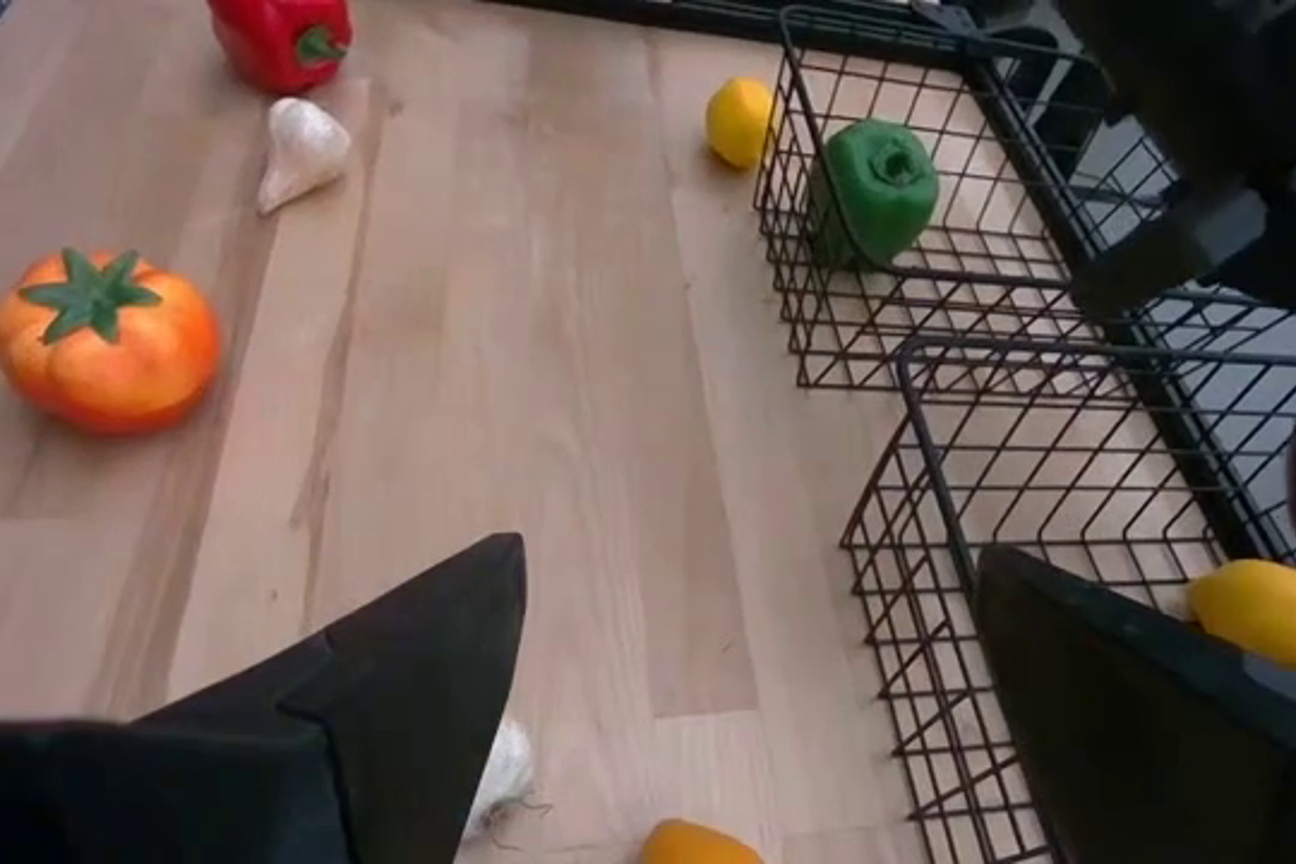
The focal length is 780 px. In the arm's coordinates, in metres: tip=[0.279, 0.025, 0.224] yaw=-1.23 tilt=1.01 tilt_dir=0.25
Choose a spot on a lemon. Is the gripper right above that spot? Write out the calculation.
Lemon: pixel (1280, 610)
Spot straight below the gripper: (619, 853)
Error right in the image ≈ 0.312 m
Error up in the image ≈ 0.108 m
Image right, in the arm's axes = (cos(yaw), sin(yaw)) = (cos(-1.23), sin(-1.23)) = (0.334, -0.942)
Image up, in the arm's axes = (-sin(yaw), cos(yaw)) = (0.942, 0.334)
Move = error right · image right + error up · image up = 0.312 · (0.334, -0.942) + 0.108 · (0.942, 0.334) = (0.206, -0.258) m
Target = tip + move = (0.279, 0.025) + (0.206, -0.258) = (0.485, -0.233) m
Distance to move = √(0.206² + (-0.258)²) = 0.330 m
Lined up (within 0.02 m)? 0.330 ≥ 0.02, so no
